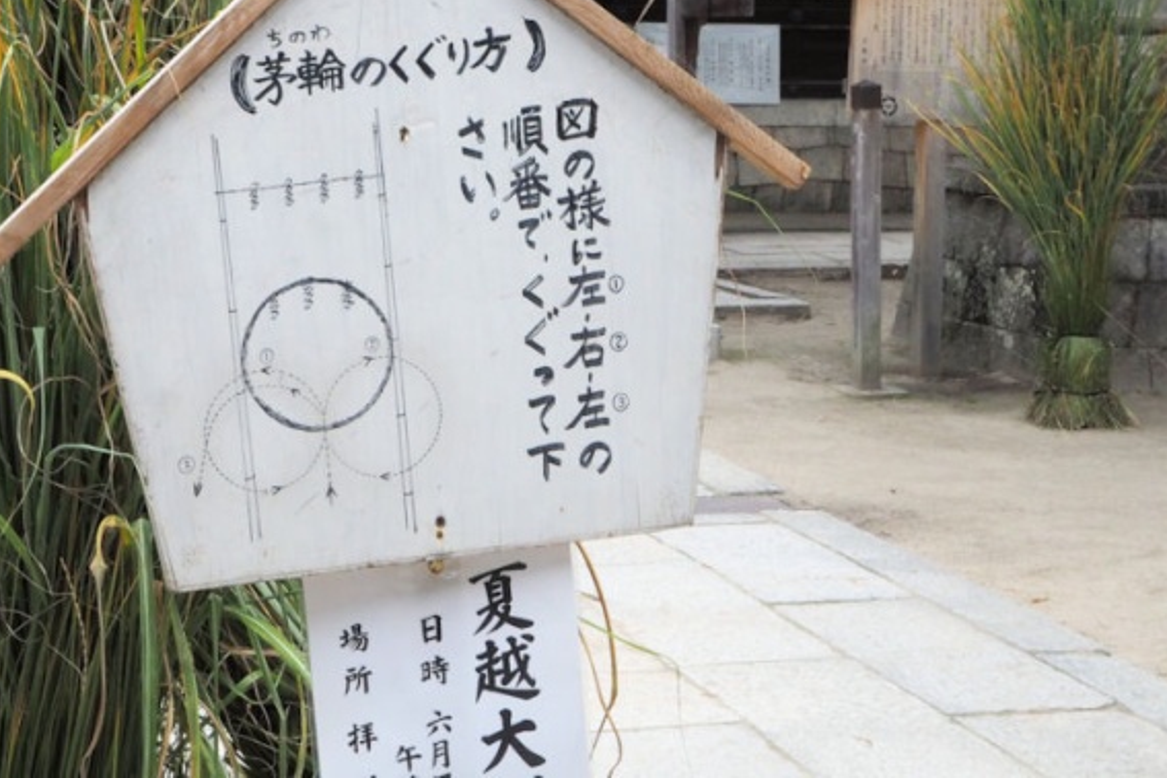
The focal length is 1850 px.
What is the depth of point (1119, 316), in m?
8.211
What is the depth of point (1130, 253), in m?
8.211
